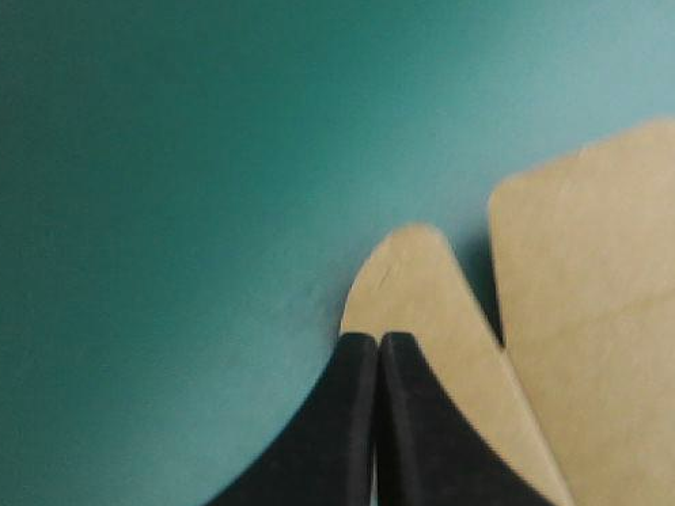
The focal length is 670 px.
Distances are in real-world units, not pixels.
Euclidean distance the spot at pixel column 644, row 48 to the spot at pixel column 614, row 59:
2.8 centimetres
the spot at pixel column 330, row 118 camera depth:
45.4 centimetres
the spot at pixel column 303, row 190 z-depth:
43.6 centimetres
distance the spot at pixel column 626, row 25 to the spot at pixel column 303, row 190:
28.4 centimetres
